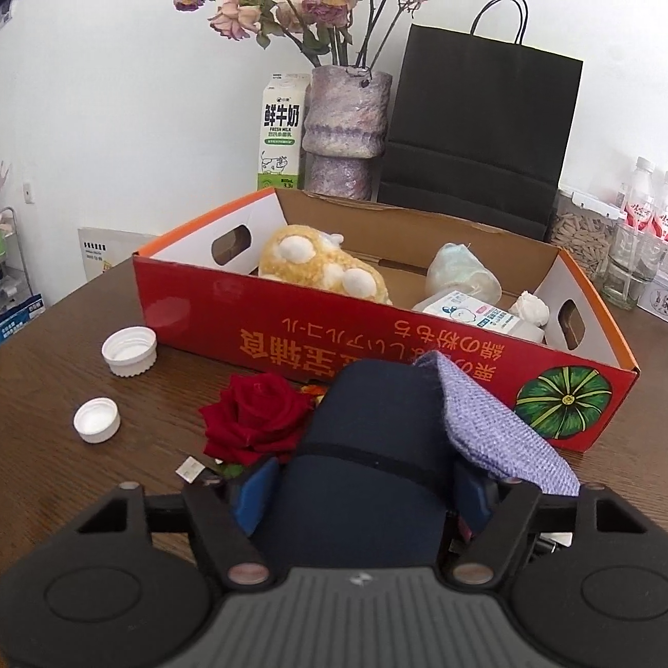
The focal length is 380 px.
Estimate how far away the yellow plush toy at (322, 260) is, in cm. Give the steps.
Actual size ≈ 9.0 cm
Edge pixels: (263, 247), (379, 273)
Size in the image = √((379 − 263)² + (273 − 247)²) = 119 px
Depth = focal length × actual size / size in the image = 380 × 9.0 / 119 = 28.7 cm
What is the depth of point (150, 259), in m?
0.216
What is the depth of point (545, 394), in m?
0.204
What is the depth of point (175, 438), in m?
0.200
